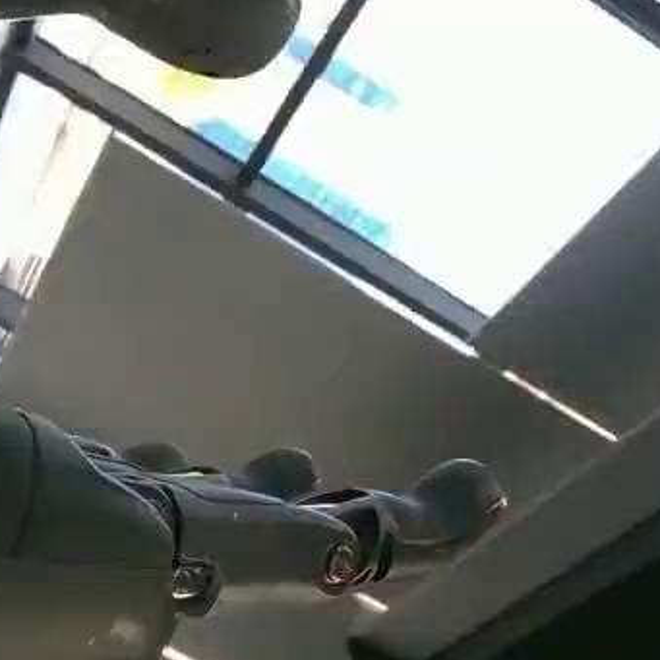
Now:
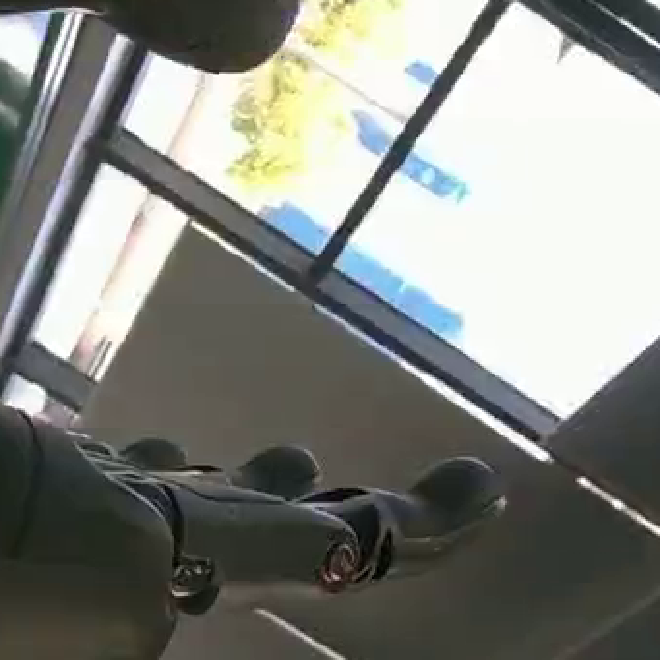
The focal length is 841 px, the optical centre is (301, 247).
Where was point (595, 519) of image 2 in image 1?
[521, 412]
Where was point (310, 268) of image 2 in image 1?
[238, 176]
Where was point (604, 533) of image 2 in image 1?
[529, 424]
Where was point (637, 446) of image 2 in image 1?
[558, 339]
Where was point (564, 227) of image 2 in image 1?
[488, 130]
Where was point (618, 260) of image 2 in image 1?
[540, 161]
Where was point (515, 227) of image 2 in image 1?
[441, 131]
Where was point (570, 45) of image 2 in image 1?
out of view
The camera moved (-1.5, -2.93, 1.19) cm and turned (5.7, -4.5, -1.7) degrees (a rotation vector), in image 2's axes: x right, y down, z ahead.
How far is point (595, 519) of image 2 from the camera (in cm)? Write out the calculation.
Match in image 1: (521, 412)
Lens distortion: small
Corrected for the turn = (521, 412) rotated by (-5.7, 4.5, 1.7) degrees = (593, 514)
Parallax in y = 514 − 519 = -5 px, too small to triangulate
Depth by eye ≈ 322.1 cm
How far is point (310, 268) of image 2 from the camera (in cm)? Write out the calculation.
Match in image 1: (238, 176)
Lens distortion: small
Corrected for the turn = (238, 176) rotated by (-5.7, 4.5, 1.7) degrees = (305, 259)
Parallax in y = 259 − 268 = -9 px, too small to triangulate
Depth by eye ≈ 341.5 cm
